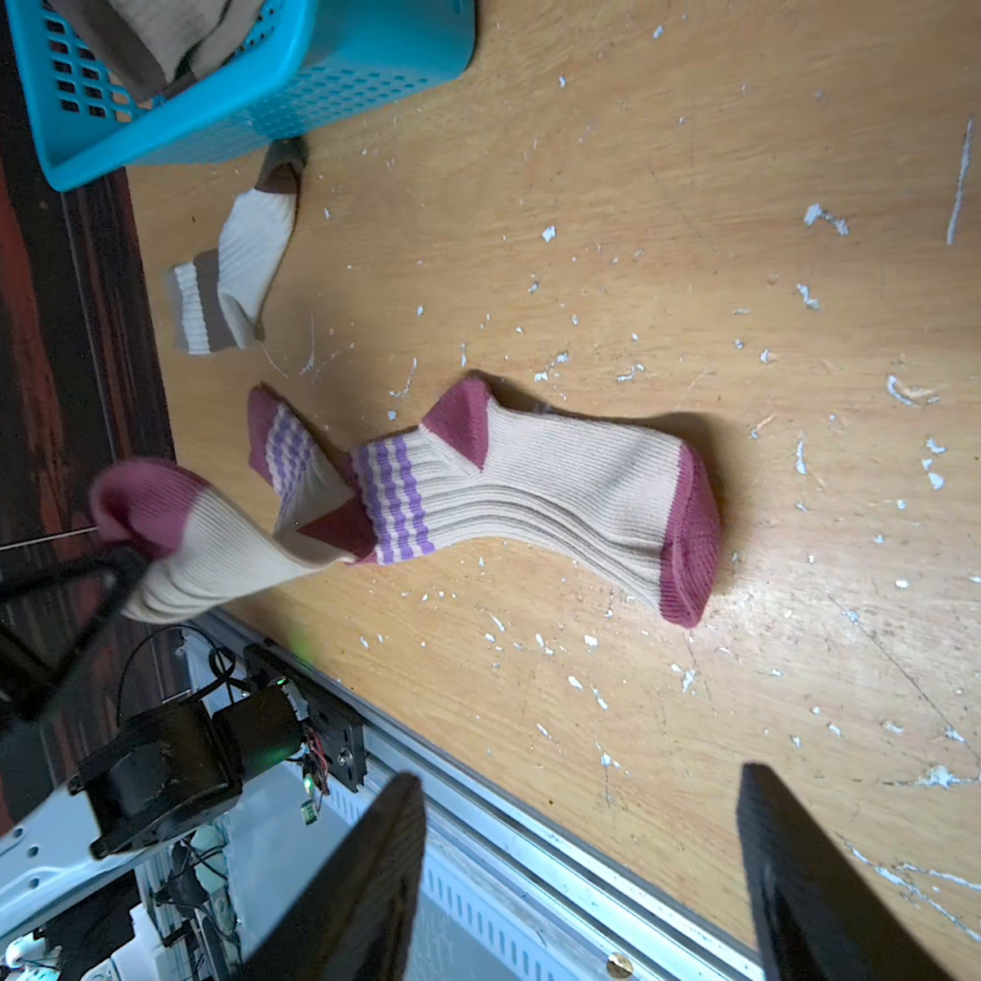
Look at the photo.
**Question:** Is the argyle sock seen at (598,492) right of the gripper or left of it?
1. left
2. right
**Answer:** 2. right

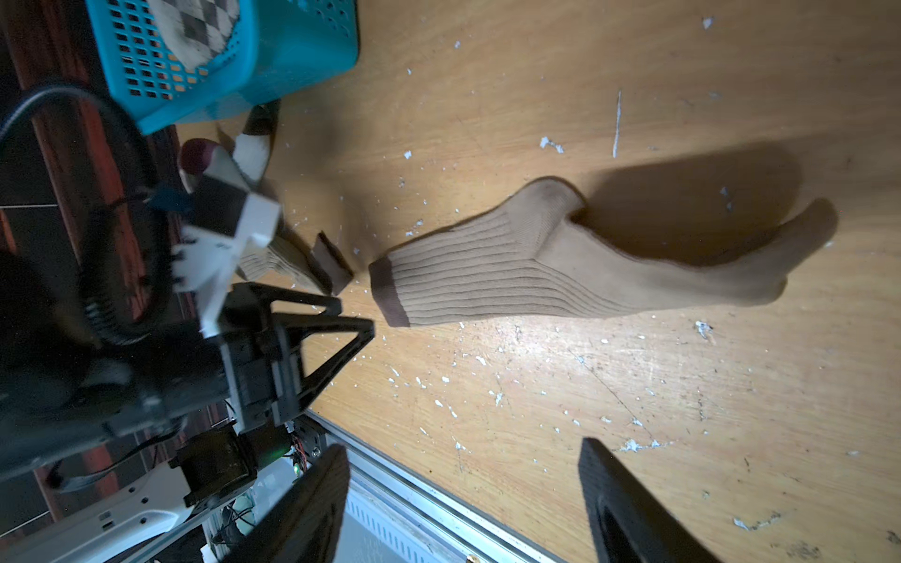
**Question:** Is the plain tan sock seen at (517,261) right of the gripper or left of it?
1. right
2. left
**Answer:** 1. right

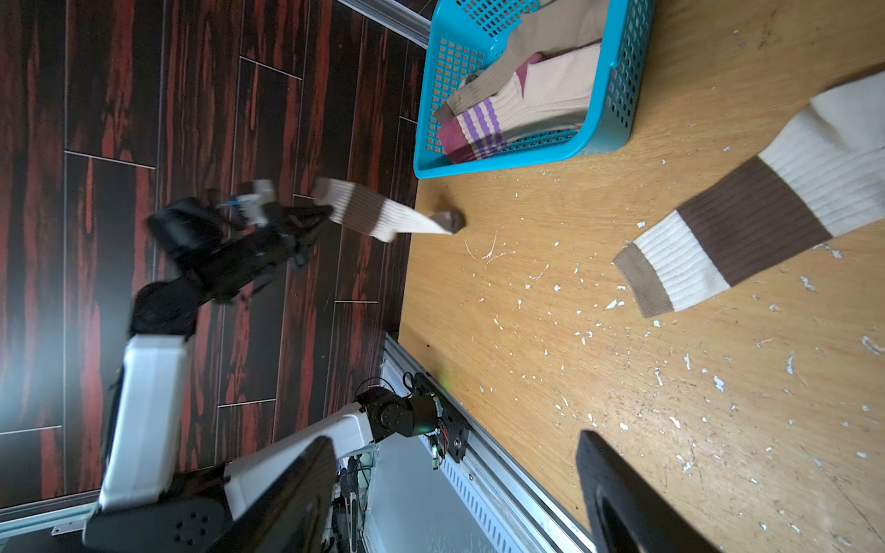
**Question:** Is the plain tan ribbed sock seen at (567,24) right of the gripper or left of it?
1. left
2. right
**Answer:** 2. right

